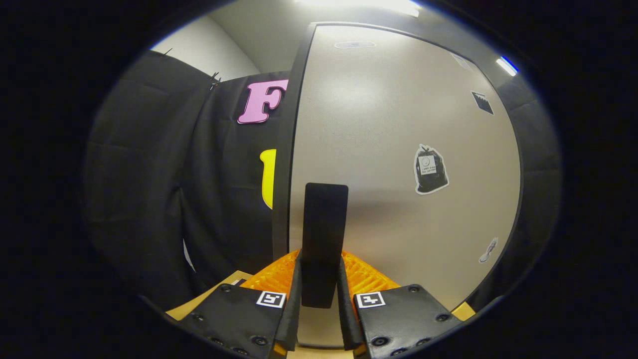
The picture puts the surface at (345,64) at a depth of 140 millimeters.
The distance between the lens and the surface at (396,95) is 132 millimeters.
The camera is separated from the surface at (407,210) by 131 millimeters.
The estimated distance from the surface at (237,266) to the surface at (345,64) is 1121 millimeters.
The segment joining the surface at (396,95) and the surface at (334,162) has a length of 109 millimeters.
